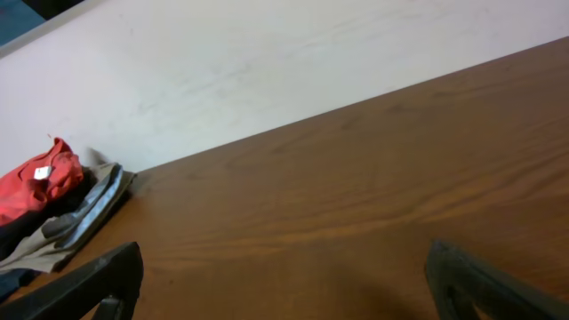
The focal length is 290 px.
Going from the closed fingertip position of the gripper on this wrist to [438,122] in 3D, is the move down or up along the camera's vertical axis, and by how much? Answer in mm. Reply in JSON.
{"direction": "up", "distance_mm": 89}

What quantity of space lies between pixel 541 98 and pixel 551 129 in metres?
0.078

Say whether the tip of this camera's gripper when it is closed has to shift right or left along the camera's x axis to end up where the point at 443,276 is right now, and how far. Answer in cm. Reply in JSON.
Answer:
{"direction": "right", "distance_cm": 4.7}

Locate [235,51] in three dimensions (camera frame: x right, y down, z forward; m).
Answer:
(-0.088, -0.203, 0.542)

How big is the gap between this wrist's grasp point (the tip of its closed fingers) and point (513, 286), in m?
0.061

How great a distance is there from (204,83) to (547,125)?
0.542 m

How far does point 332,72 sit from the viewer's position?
54.9 cm

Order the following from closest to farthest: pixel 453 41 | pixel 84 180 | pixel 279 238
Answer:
1. pixel 279 238
2. pixel 453 41
3. pixel 84 180

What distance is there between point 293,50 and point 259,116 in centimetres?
15.5

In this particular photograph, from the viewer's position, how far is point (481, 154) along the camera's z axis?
0.338 metres

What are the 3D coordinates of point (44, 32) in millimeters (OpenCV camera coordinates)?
(-468, -250, 564)

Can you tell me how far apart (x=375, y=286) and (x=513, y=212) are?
145 mm

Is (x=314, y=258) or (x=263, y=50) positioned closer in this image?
(x=314, y=258)

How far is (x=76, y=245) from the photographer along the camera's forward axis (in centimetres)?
50.1

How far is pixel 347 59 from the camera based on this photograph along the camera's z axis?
1.750 ft

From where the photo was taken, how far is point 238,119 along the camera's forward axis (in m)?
0.622

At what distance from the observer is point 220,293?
12.44 inches

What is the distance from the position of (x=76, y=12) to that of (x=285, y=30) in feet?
1.304

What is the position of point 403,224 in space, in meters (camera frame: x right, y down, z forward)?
(0.127, 0.069, 0.300)

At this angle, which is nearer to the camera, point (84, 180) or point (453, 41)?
point (453, 41)

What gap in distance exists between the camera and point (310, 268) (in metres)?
0.299

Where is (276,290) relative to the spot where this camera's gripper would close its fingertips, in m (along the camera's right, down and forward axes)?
(-0.006, 0.099, 0.198)

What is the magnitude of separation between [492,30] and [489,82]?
0.350ft

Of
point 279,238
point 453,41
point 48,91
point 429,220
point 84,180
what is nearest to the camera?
point 429,220

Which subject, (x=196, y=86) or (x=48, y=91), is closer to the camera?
(x=196, y=86)

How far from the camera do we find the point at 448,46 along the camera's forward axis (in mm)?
508

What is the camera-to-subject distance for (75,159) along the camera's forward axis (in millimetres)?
595
